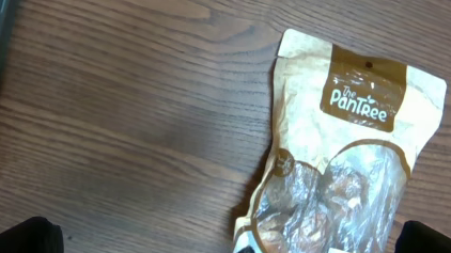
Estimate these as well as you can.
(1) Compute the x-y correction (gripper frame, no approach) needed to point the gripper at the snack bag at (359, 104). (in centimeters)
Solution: 11.6 centimeters right; 4.6 centimeters down.
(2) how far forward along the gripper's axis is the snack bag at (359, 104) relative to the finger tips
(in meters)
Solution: 0.193 meters.
